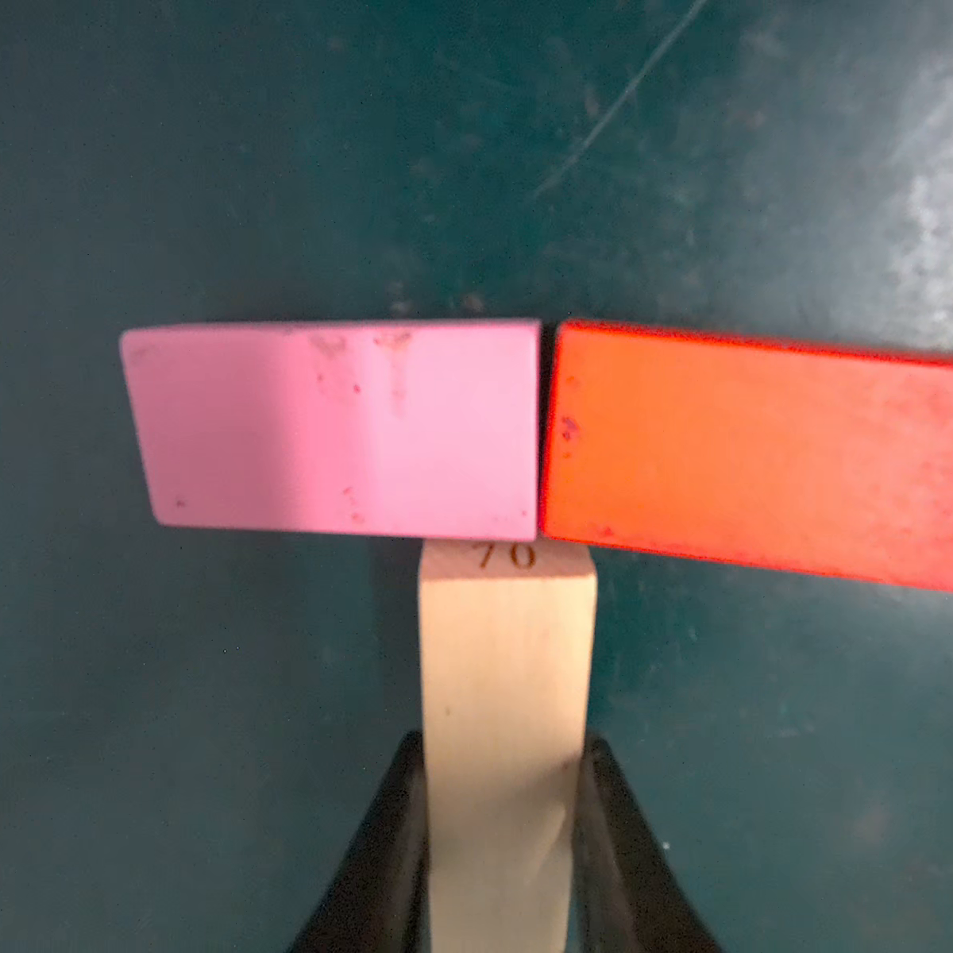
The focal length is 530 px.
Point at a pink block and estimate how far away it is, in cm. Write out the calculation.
Location: (317, 428)
Endpoints: (136, 430), (538, 430)
Span in the image = 538 − 136 = 402 px
True span ≈ 5.7 cm
Depth = focal length × true span ÷ span in the image = 530 × 5.7 ÷ 402 = 7.5 cm
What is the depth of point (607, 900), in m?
0.06
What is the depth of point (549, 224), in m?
0.07
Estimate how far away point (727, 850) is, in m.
0.10
